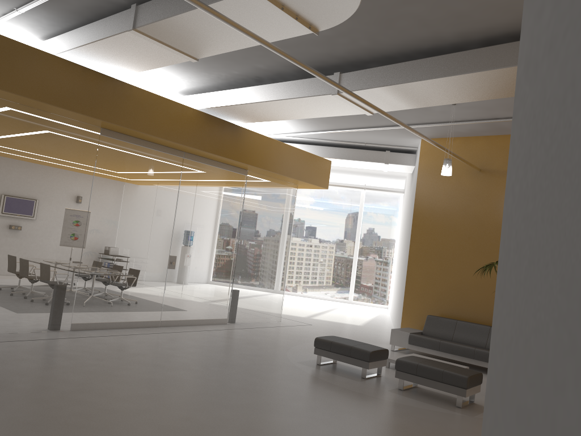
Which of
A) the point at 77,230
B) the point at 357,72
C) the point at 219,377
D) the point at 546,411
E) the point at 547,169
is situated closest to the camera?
the point at 546,411

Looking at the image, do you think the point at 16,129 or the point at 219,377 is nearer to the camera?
the point at 219,377

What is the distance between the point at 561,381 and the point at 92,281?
300 inches

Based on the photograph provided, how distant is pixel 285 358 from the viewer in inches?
312

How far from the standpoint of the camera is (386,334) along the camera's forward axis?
11974mm

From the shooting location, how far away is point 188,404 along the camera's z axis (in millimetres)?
5139

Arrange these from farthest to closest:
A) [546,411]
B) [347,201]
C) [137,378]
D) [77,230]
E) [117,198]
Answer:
[347,201], [117,198], [77,230], [137,378], [546,411]

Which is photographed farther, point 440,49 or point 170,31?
point 440,49

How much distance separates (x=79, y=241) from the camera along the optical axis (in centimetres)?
799

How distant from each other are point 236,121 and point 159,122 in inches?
69.7

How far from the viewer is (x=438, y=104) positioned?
7.24 m

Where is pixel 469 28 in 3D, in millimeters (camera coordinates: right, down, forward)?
(2078, -2203, 5840)

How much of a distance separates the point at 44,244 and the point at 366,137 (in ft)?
23.4

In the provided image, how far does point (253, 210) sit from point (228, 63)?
149 inches

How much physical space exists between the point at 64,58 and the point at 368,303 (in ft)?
46.5

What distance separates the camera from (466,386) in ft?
20.5

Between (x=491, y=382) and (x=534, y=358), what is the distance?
29.6 inches

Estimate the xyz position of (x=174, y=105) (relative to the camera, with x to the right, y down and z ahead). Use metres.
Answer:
(-1.99, -1.94, 8.65)

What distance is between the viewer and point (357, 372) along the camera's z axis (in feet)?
24.9

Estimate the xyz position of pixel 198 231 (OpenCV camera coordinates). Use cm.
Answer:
(-180, 27, 986)

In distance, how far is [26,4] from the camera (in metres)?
6.69

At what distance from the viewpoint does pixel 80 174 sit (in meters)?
7.95

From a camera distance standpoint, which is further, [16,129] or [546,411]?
[16,129]
